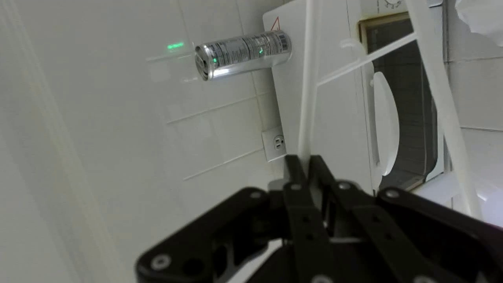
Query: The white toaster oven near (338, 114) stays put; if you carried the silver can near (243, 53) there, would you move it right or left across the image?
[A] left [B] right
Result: B
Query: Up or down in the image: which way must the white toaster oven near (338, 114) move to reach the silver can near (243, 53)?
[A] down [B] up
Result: B
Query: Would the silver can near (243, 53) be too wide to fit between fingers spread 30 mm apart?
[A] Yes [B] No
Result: A
